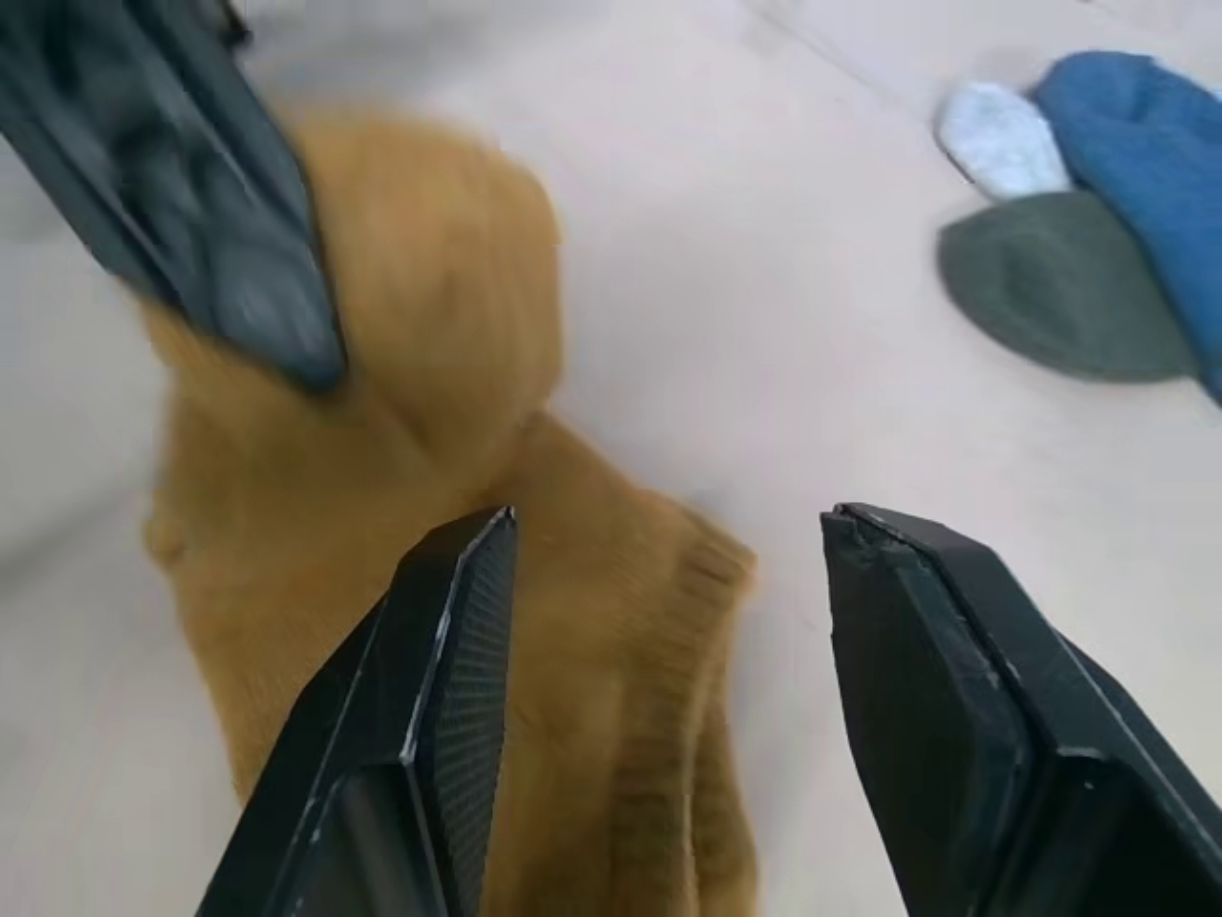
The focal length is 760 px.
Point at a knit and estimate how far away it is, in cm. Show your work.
Pixel: (604, 658)
Edges: (151, 517), (691, 513)
Apparent size = √((691 - 151)² + (517 - 513)²) = 540 px
Real size ≈ 9.7 cm
Distance = focal length × real size / apparent size = 760 × 9.7 / 540 = 13.7 cm
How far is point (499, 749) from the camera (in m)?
0.082
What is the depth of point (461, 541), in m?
0.083
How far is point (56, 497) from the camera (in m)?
0.130
